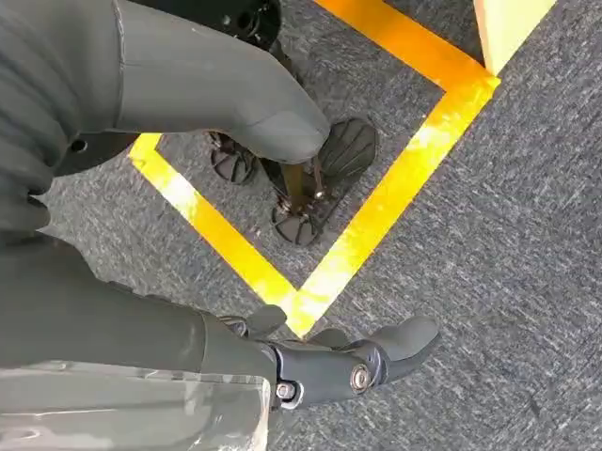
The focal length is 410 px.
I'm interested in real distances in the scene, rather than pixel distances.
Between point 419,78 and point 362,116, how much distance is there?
11.3 centimetres

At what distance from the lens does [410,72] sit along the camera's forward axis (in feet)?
2.206

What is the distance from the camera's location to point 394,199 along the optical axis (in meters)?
0.667

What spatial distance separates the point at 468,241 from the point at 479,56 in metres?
0.293

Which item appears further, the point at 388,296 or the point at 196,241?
the point at 196,241

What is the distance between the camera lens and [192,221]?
86.3cm

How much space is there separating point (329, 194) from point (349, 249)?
10.1cm

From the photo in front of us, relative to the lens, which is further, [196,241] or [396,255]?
[196,241]

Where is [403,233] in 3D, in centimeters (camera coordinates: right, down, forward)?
(16.8, 1.3, 65.6)

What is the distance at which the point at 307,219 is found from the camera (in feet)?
2.369

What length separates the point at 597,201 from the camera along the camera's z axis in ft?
1.742

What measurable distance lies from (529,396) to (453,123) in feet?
1.387

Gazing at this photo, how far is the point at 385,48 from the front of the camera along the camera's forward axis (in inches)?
27.47

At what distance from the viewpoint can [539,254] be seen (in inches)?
22.06

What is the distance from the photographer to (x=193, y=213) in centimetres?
86.5

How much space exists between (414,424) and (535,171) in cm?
42.9

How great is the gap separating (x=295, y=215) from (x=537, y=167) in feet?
1.284

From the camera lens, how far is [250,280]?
0.785 meters

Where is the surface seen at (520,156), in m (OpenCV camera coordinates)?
(0.326, -0.103, 0.581)

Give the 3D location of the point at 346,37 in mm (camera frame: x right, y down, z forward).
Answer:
(84, -343, 736)

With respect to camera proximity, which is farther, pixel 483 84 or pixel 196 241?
pixel 196 241
